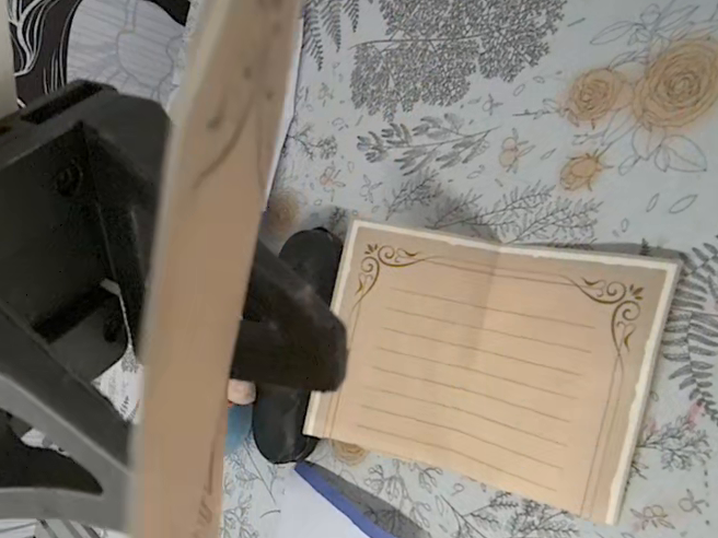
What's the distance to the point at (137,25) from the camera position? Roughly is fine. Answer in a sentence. The point at (137,25) has a depth from the camera of 0.78 m.
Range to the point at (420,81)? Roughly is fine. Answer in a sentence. The range from the camera to the point at (420,81) is 0.55 m.
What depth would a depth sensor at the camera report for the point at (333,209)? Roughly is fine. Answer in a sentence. The estimated depth of the point at (333,209) from the camera is 0.59 m.
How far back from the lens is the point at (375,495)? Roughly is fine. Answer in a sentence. The estimated depth of the point at (375,495) from the camera is 0.52 m.
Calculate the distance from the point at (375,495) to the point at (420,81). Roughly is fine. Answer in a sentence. Measured point to point, the point at (375,495) and the point at (420,81) are 0.27 m apart.
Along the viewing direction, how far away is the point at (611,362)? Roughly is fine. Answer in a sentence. The range from the camera to the point at (611,362) is 0.44 m.
